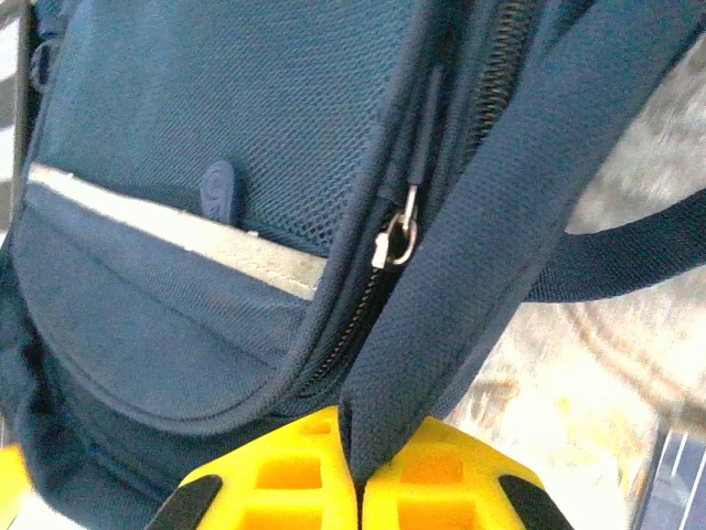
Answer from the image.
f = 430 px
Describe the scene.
A dark blue backpack with a mesh panel, a zipper and a light-coloured trim fills much of the view. Yellow gripper fingers at the bottom are closed around one of its straps. The surface to the right is pale and mottled, and parts of it are very bright.
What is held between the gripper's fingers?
A dark blue fabric strap.
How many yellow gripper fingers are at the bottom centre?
There are two yellow gripper fingers.
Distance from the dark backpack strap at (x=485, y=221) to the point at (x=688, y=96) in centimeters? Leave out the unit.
11.8
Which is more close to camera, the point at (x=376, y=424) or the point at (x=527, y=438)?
point at (x=376, y=424)
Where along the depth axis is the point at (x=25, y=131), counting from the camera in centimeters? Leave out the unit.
30.9
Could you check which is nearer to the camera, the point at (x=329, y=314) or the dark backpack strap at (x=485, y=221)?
dark backpack strap at (x=485, y=221)
